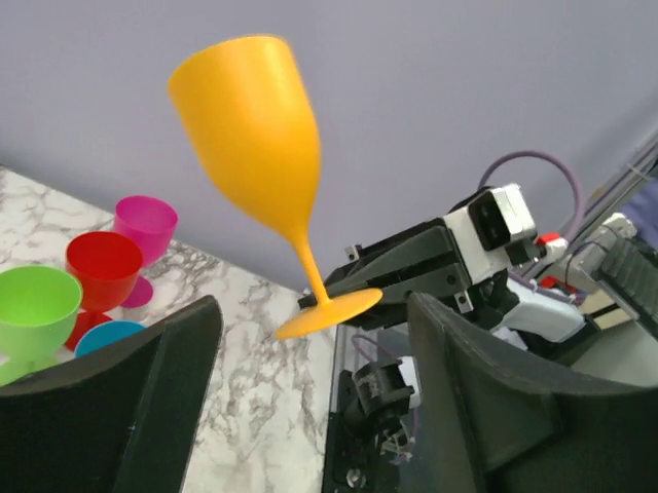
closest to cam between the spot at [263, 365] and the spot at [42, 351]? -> That's the spot at [42, 351].
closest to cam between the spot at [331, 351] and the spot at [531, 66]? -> That's the spot at [531, 66].
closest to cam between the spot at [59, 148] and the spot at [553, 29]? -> That's the spot at [553, 29].
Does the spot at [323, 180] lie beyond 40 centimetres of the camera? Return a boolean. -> true
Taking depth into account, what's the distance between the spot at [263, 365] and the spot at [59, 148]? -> Just about 55.4 centimetres.
